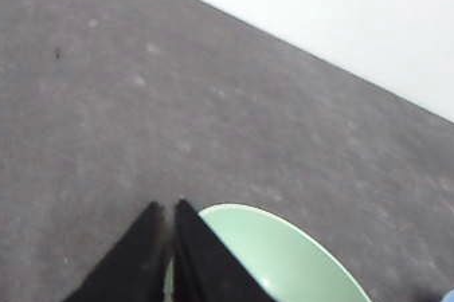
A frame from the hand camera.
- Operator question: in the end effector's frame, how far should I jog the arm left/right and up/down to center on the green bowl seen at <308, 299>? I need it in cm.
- Shift 8.1 centimetres to the right and 18.4 centimetres down.
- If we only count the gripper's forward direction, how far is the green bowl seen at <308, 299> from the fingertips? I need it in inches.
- Something like 7.5 inches.
